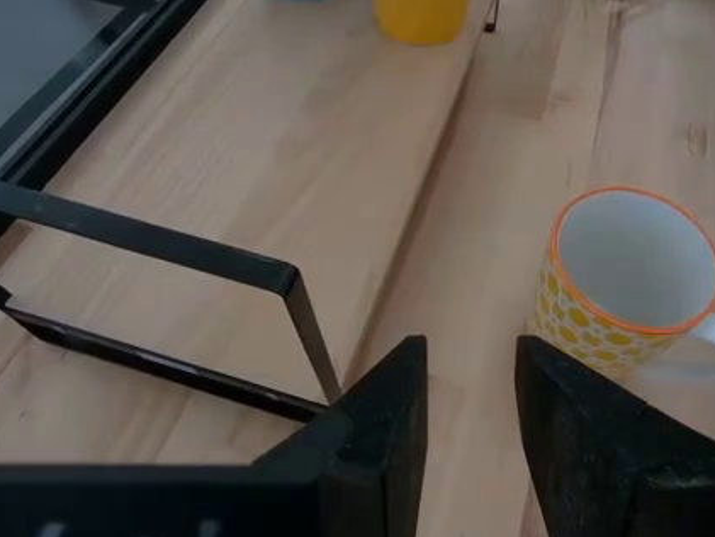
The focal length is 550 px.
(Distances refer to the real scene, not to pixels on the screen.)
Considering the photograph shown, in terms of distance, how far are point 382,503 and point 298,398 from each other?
241 mm

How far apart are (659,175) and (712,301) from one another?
8.37 inches

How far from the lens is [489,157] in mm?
434

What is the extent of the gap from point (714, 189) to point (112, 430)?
0.458 metres

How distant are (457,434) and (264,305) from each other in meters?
0.136

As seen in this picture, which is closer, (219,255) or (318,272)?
(219,255)

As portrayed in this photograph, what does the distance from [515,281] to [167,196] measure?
23.6 centimetres

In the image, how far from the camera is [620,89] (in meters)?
0.471

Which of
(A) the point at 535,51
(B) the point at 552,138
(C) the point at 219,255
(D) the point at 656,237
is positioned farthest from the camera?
(A) the point at 535,51

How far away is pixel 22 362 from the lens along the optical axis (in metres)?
0.364

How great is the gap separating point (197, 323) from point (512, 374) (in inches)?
7.46

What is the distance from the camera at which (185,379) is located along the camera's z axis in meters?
0.337

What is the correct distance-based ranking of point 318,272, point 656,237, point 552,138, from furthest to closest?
point 552,138 → point 318,272 → point 656,237

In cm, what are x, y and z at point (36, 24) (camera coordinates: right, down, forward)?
(-107.7, -82.8, 201.2)

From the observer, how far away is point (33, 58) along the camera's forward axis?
1912mm

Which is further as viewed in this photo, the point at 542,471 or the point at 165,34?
the point at 165,34

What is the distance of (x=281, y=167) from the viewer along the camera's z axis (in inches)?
14.82

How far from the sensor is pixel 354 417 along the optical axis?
72 millimetres

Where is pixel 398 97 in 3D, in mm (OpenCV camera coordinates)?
(31, -126, 407)

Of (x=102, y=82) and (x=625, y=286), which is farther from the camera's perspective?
(x=102, y=82)

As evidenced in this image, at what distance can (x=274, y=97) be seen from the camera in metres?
0.411

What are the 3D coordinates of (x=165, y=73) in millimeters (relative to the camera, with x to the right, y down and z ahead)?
(-164, -169, 501)

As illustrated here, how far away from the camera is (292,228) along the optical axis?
13.77 inches
